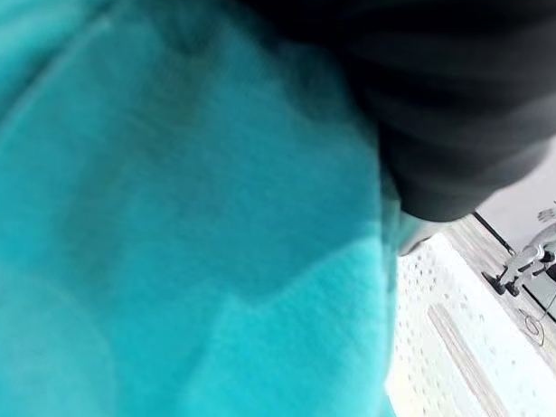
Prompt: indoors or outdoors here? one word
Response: Indoors

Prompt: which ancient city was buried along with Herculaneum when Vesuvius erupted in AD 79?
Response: Pompeii

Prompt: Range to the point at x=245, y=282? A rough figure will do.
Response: I'd estimate 7 cm.

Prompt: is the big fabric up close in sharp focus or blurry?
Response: blurry, too close to the camera

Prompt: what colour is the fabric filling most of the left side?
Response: The fabric is teal.

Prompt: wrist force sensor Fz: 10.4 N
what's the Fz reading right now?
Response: 10.4 N

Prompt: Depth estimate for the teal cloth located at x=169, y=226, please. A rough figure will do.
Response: About 7 cm.

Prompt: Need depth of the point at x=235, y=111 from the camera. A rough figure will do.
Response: It's 7 cm away.

